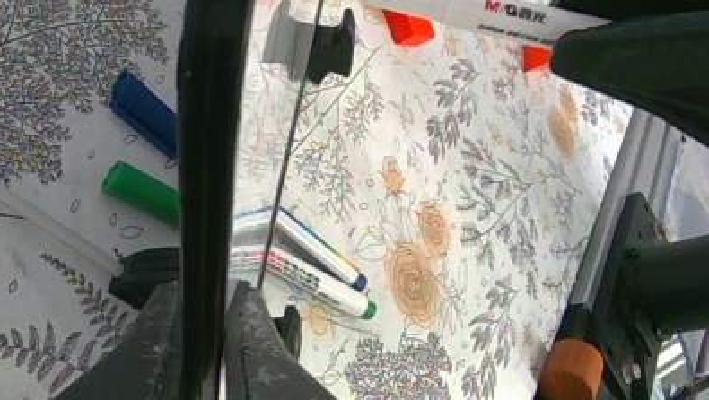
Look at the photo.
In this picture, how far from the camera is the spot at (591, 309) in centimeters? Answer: approximately 52.7 cm
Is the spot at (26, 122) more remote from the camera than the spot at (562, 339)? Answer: no
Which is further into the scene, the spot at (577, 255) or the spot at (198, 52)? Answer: the spot at (577, 255)
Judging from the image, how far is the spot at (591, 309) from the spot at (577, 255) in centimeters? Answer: approximately 4.4 cm
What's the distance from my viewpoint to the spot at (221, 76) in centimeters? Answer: approximately 8.1 cm
